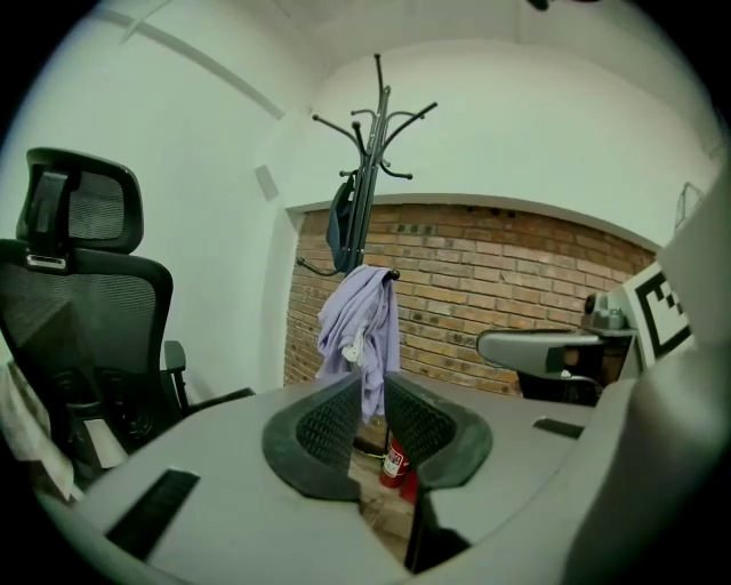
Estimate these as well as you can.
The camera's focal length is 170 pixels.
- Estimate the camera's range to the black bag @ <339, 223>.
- roughly 41.9 centimeters
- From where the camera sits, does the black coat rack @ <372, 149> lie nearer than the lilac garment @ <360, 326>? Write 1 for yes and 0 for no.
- 0
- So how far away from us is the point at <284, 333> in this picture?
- roughly 115.7 centimeters
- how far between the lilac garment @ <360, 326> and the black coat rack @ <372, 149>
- roughly 46.1 centimeters
